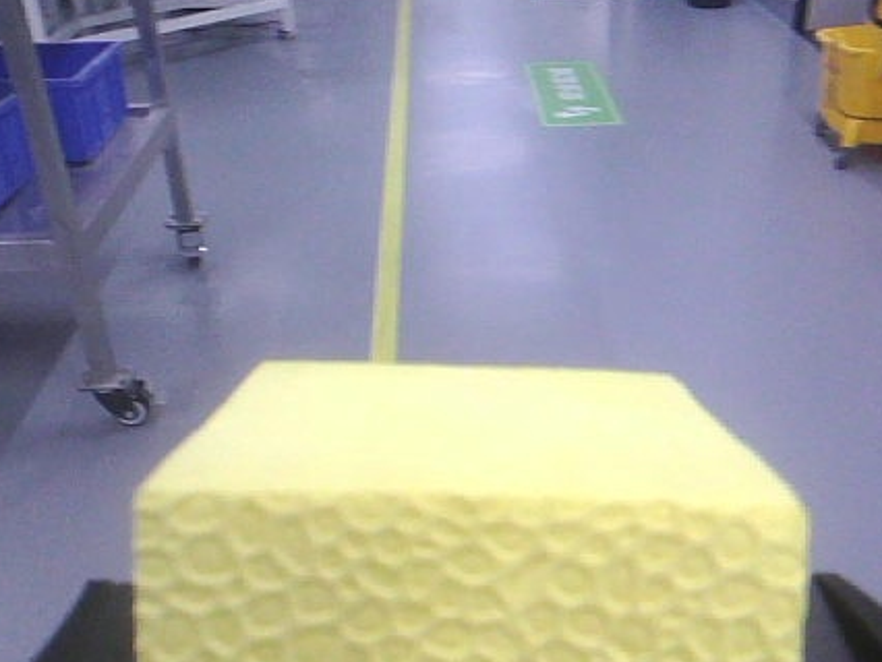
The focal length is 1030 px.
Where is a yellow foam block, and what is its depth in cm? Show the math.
Location: (468, 634)
Edge pixels: (137, 629), (804, 629)
Span in the image = 804 − 137 = 667 px
Physical span ≈ 5.6 cm
Depth = focal length × physical span / span in the image = 1030 × 5.6 / 667 = 8.6 cm
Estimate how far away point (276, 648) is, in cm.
8.7
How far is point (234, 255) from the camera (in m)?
2.551
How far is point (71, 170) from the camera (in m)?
2.095
